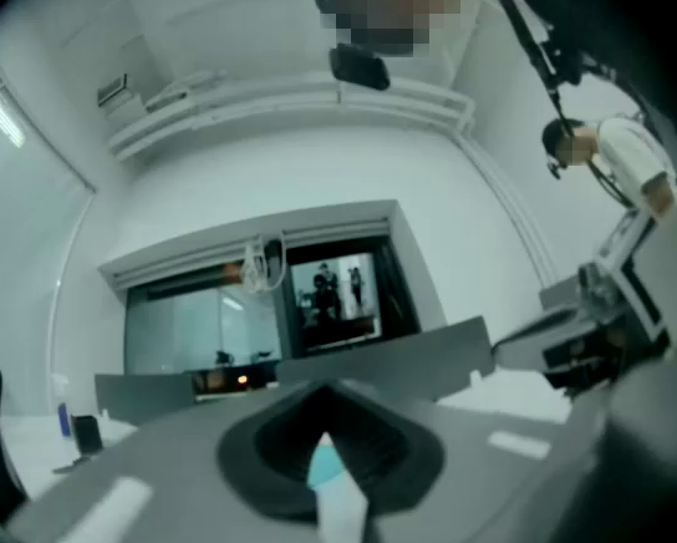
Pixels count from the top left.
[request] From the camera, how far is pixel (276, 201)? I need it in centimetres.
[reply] 102.4 centimetres
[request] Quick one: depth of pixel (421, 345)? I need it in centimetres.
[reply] 59.0 centimetres
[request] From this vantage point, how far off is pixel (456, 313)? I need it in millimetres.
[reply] 840 millimetres
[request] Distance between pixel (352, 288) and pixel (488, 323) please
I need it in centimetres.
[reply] 93.4 centimetres
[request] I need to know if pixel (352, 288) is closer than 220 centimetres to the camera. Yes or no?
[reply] yes
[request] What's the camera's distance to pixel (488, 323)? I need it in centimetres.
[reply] 84.2 centimetres
